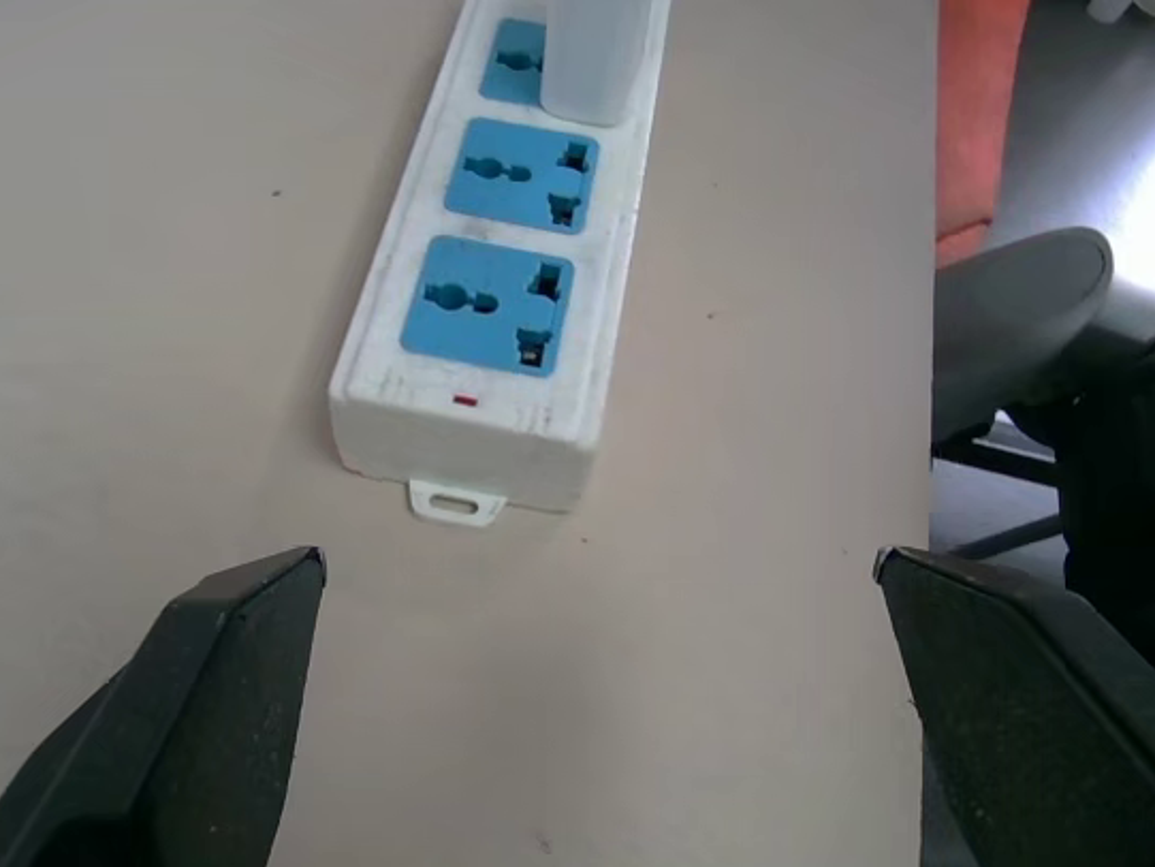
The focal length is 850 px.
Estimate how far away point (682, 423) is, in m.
0.21
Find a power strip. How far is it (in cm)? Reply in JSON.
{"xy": [468, 389], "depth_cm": 18.0}
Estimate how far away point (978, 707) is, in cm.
8.1
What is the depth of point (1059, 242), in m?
0.41
